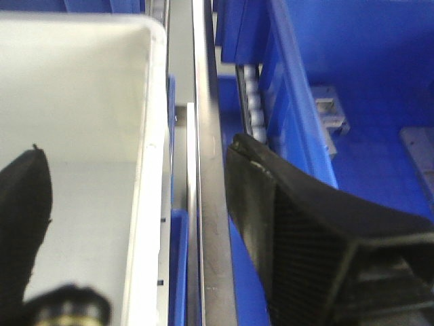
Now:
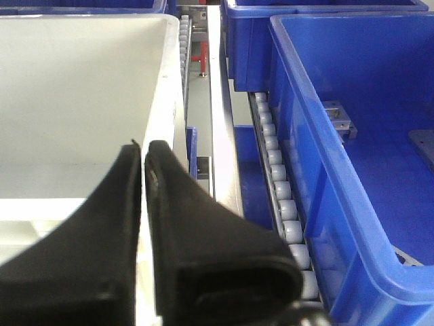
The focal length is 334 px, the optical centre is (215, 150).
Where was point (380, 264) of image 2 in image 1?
out of view
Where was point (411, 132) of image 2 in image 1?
[403, 130]
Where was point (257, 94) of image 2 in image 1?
[246, 68]
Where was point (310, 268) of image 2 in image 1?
hidden
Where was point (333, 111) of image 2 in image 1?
[327, 103]
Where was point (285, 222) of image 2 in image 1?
hidden
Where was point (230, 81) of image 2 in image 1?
[216, 51]
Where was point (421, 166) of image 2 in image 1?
[408, 172]
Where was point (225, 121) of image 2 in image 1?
[210, 108]
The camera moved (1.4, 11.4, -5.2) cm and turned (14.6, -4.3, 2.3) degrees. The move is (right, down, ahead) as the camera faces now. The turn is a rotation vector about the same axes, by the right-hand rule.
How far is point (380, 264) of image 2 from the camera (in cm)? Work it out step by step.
In image 1: out of view, so can't triangulate
Depth: about 21.0 cm
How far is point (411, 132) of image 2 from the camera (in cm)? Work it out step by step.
In image 1: (403, 130)
Lens distortion: small
Without the rotation = (403, 130) rotated by (-14.6, 4.3, -2.3) degrees = (441, 208)
Parallax in y = 208 - 132 = 76 px
Pixels from centre = 208 - 150 = 58 px
Depth = (focal length * move down - pixels from centre * move ahead) / parallax = (334 * 11.4 - 58 * (-5.2)) / 76 = (3807.6 - (-301.6)) / 76 = 4109.2 / 76 = 54.1 cm
